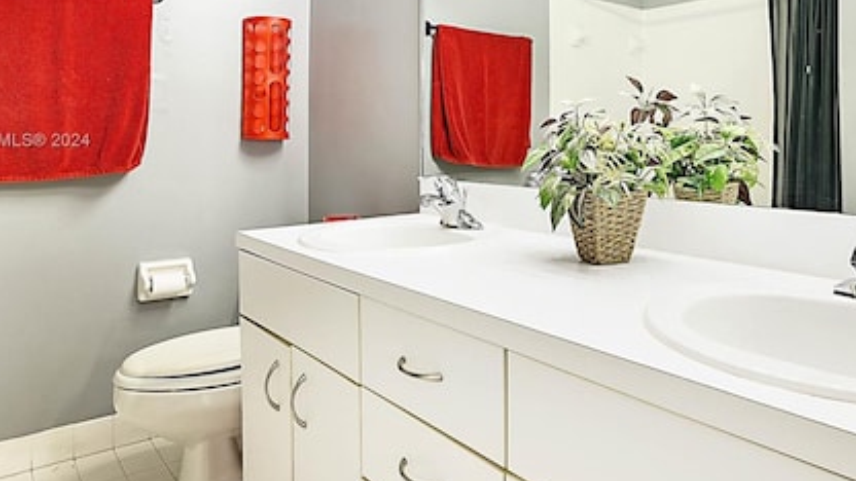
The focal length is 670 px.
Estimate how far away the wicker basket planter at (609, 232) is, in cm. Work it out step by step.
Edges: (569, 222), (642, 222)
Physical span: about 13.5 cm
Span in the image = 642 - 569 = 73 px
Distance = focal length * physical span / span in the image = 670 * 13.5 / 73 = 123.9 cm
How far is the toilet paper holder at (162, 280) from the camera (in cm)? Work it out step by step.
Edges: (135, 280), (196, 280)
Physical span: about 19.9 cm
Span in the image = 196 - 135 = 61 px
Distance = focal length * physical span / span in the image = 670 * 19.9 / 61 = 218.6 cm
